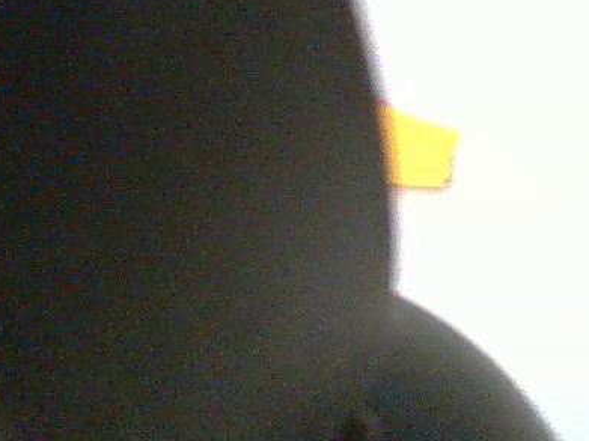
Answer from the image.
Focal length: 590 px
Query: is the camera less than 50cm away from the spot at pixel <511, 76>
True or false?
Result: True
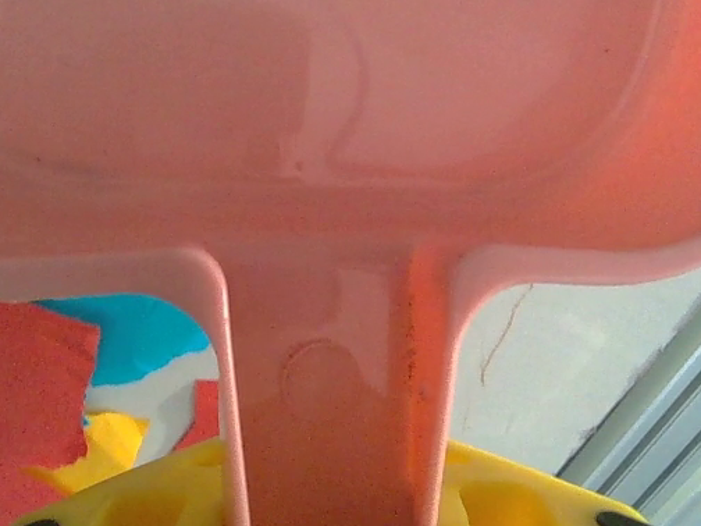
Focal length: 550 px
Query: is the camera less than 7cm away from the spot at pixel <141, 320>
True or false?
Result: False
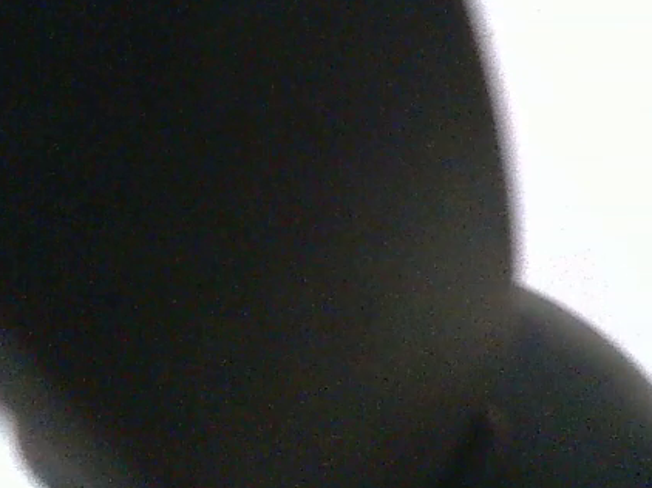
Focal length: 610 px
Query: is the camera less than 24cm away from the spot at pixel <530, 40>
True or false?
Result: False
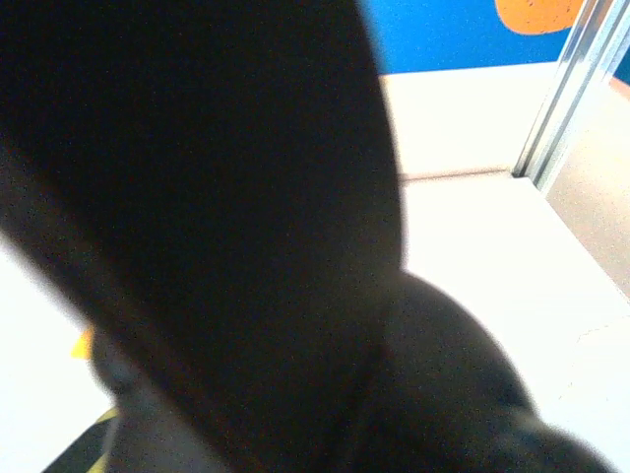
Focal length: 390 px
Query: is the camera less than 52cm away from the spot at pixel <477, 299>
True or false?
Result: True
